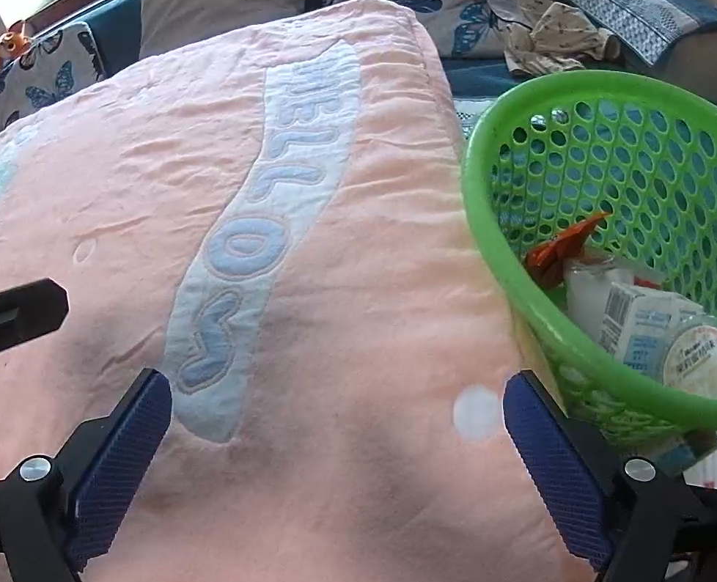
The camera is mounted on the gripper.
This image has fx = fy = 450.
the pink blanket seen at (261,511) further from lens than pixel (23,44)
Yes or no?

No.

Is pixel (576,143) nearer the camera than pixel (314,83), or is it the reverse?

Pixel (576,143).

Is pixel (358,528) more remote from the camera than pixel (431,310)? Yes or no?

No.

